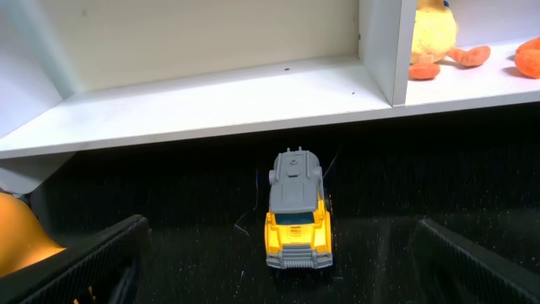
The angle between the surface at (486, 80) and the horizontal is 4 deg.
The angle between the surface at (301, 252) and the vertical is 33 deg.
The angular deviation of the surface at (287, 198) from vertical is 81 deg.
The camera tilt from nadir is 55 deg.
